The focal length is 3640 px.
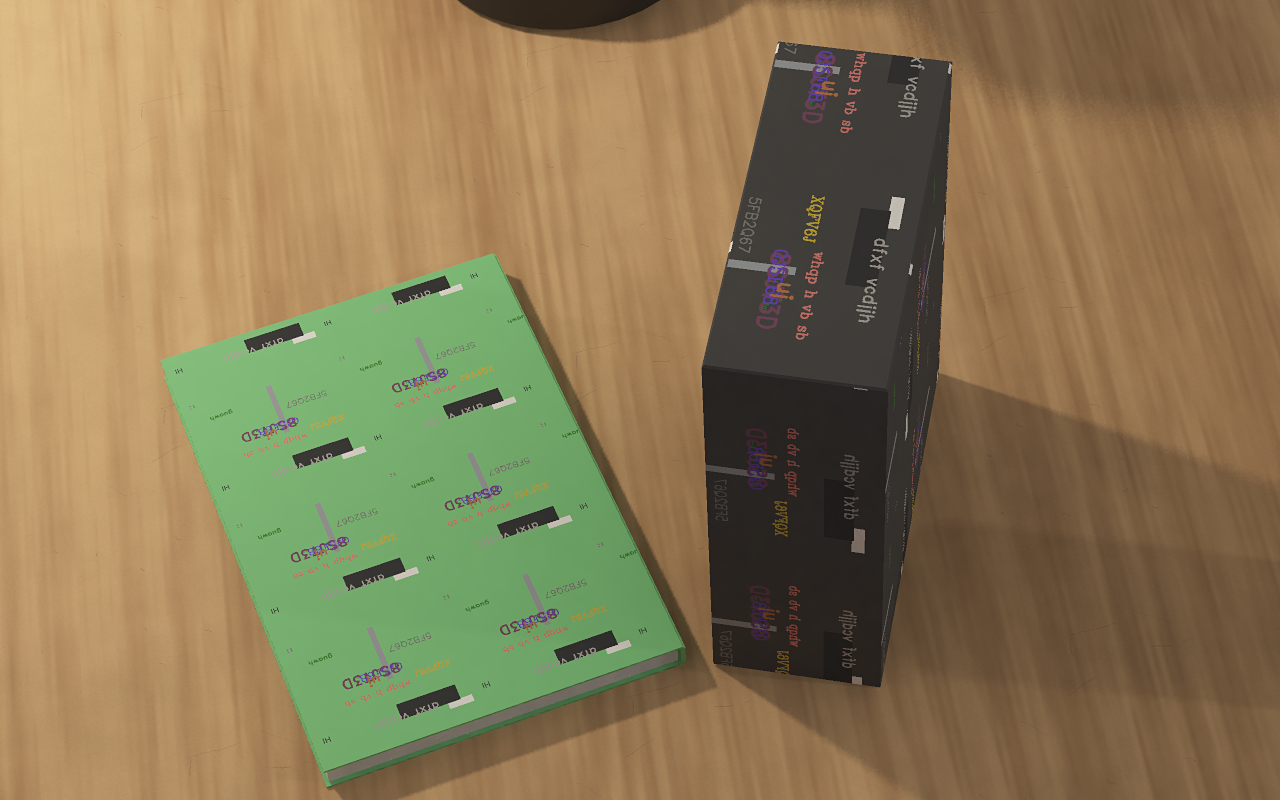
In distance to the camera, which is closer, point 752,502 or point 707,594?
point 752,502

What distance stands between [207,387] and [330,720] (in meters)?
0.17

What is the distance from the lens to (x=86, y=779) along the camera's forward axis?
137.9 centimetres

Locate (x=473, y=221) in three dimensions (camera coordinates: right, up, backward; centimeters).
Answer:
(-7.1, 7.6, -154.2)

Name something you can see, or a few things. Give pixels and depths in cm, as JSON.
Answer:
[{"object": "book", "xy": [418, 519], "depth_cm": 143.3}]

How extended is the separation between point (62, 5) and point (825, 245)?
0.49 m

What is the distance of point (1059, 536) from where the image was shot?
1.43 meters

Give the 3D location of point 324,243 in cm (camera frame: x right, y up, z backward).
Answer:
(-13.3, 6.6, -153.8)

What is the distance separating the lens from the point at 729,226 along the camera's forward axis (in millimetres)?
1535

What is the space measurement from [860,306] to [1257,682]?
9.57 inches

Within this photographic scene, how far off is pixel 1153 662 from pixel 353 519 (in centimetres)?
31.7

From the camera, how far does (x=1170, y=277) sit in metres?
1.51

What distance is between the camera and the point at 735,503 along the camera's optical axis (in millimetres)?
1313

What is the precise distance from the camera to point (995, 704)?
4.542 ft

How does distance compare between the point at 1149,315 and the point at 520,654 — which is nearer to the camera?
the point at 520,654

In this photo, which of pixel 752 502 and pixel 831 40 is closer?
pixel 752 502

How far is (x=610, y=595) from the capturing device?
140.7cm

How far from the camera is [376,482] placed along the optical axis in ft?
4.74
